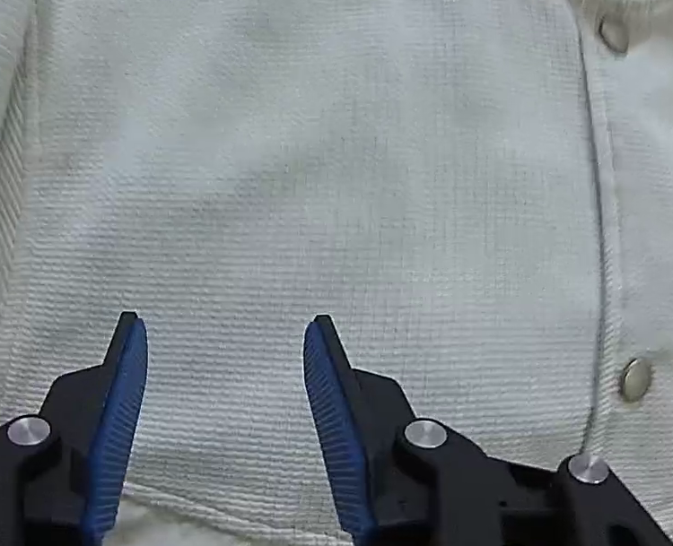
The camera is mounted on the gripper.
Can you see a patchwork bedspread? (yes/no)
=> no
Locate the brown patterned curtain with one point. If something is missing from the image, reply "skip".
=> skip
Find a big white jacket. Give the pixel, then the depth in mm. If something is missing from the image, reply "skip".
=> column 310, row 111, 200 mm
